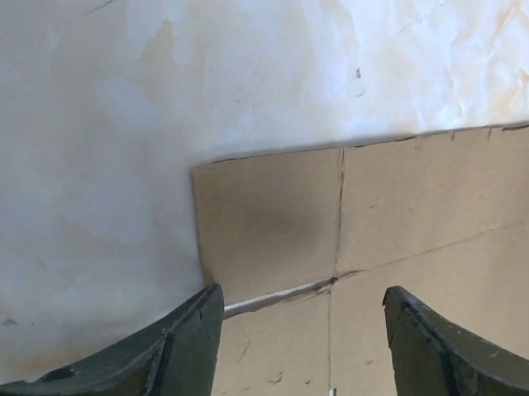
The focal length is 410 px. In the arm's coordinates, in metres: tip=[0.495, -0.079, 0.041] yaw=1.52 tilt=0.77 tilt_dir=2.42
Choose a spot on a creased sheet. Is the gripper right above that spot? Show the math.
Creased sheet: at (448, 233)
Going straight down, the gripper lands at: (280, 277)
Error right in the picture ≈ 0.100 m
Error up in the picture ≈ 0.003 m
Picture right, in the arm's axes = (cos(yaw), sin(yaw)) = (cos(1.52), sin(1.52)) = (0.051, 0.999)
Picture up, in the arm's axes = (-sin(yaw), cos(yaw)) = (-0.999, 0.051)
Move = error right · picture right + error up · picture up = 0.100 · (0.051, 0.999) + 0.003 · (-0.999, 0.051) = (0.002, 0.100) m
New position = tip + move = (0.495, -0.079) + (0.002, 0.100) = (0.497, 0.021) m
Distance to move = √(0.002² + 0.100²) = 0.100 m
Lined up (within 0.02 m)? 0.100 ≥ 0.02, so no
